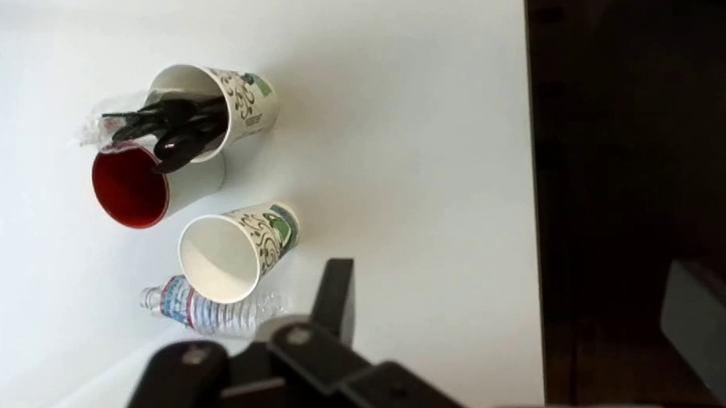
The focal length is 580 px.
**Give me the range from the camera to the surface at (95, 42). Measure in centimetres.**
67.5 centimetres

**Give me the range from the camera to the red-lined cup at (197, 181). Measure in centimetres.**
60.0 centimetres

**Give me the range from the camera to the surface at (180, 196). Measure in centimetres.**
57.5 centimetres

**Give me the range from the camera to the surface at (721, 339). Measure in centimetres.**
12.6 centimetres

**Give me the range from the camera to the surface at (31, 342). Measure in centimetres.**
83.6 centimetres

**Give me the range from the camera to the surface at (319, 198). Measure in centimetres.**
62.2 centimetres

